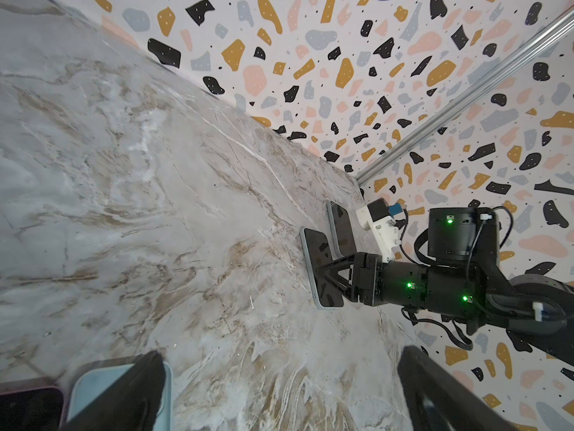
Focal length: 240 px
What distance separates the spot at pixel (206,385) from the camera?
About 9.6 in
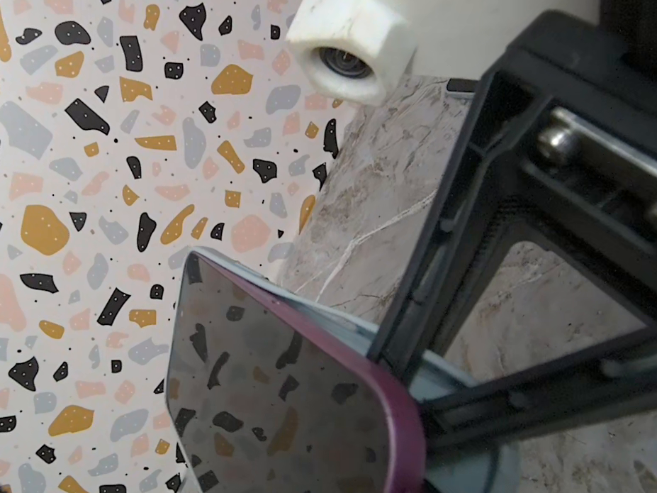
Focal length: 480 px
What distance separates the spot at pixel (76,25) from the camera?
About 21.2 in
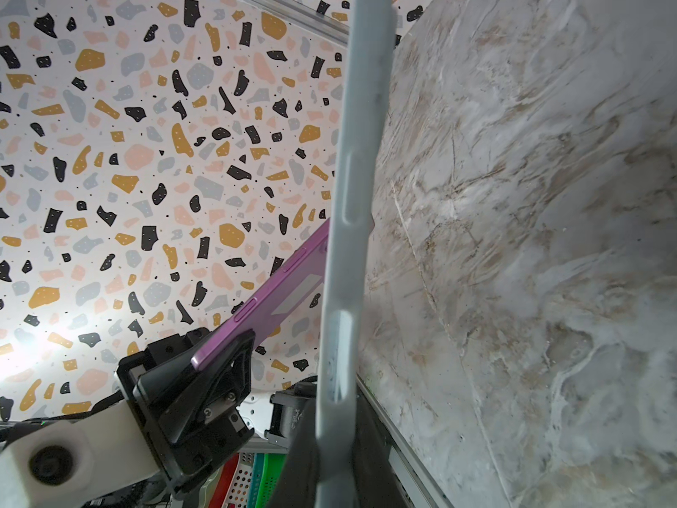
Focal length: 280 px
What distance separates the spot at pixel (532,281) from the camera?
About 10.0 in
